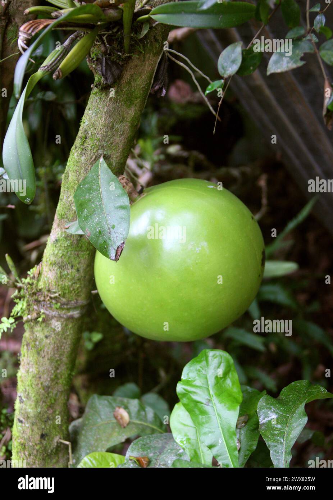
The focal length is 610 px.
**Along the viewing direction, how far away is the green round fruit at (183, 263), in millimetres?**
roughly 646mm

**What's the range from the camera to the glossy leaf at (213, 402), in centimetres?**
roughly 70.1cm

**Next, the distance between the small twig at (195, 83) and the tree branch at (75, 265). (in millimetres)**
roughly 255mm

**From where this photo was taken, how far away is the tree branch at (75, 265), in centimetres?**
roughly 72.3cm

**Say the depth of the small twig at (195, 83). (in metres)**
roughly 0.708m

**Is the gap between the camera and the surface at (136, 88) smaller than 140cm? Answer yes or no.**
yes

